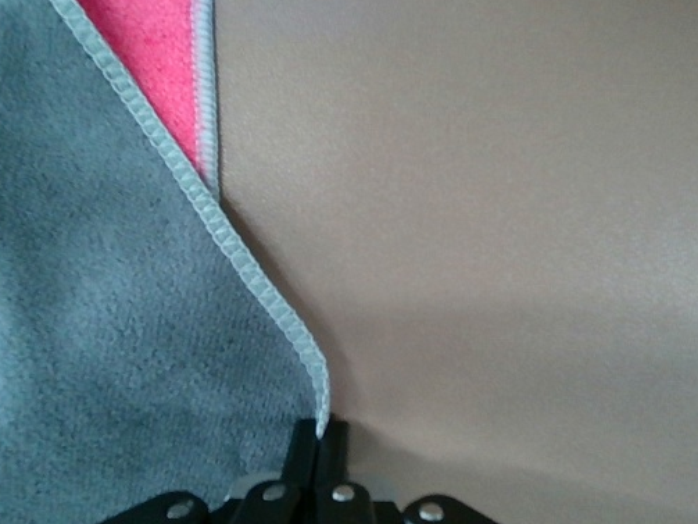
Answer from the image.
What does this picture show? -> A black gripper is at the edge of a folded blue-grey and pink cloth on a plain beige surface.
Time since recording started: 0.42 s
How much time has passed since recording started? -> 0.42 s have passed since recording started.
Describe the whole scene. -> A soft blue-grey cloth with pale stitched edging covers the left side, and a patch of bright pink fabric shows near the top. The rest of the view is a smooth, plain beige surface with soft shadows. Black gripper fingers with silver screws reach in from the bottom, right at the cloth's edge.
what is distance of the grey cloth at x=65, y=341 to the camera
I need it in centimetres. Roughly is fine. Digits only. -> 15
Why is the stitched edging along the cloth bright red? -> The stitched edging isn't red; it is a pale blue-grey.
